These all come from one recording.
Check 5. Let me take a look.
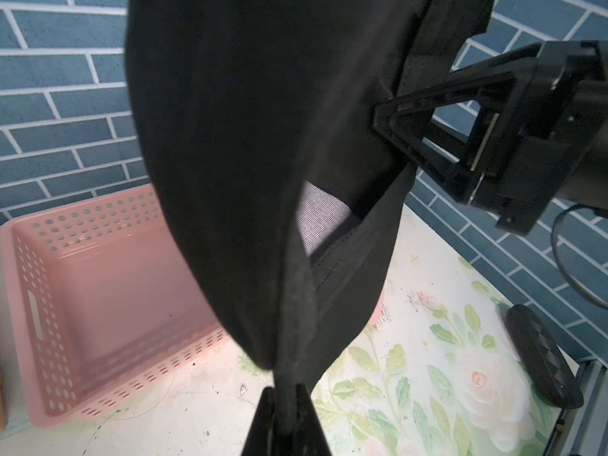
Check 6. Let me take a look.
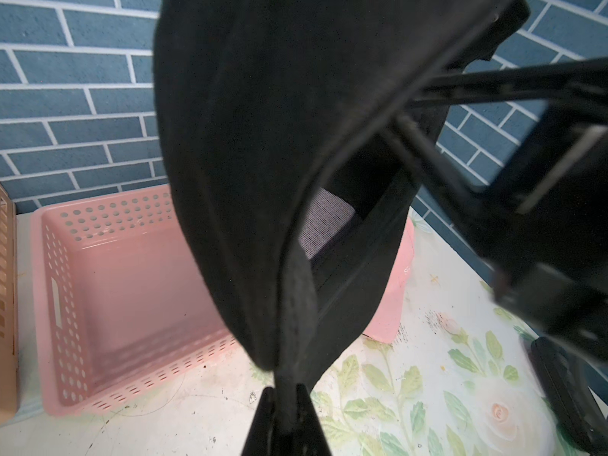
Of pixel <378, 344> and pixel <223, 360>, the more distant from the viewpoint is pixel <378, 344>.
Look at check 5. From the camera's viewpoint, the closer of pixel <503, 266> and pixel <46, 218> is pixel <46, 218>.
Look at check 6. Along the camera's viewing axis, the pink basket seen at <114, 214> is 37.2 cm out.
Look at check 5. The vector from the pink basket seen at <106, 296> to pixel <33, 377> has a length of 14.1 cm.
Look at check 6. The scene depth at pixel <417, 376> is 39.7 cm.
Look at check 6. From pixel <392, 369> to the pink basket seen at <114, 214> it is 48.1 cm.
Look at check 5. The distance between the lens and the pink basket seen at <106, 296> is 34.6 cm.
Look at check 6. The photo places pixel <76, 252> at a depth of 36.3 cm.
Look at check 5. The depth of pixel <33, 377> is 21.4 cm.
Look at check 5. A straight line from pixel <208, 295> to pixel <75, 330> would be 38.8 cm long.
